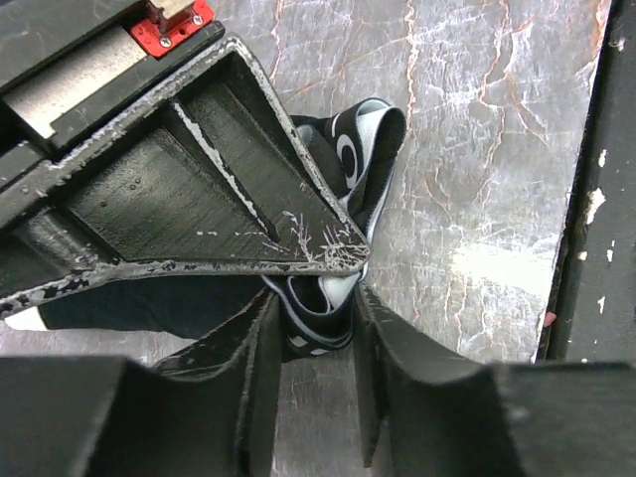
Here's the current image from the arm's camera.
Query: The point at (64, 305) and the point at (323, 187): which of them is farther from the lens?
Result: The point at (64, 305).
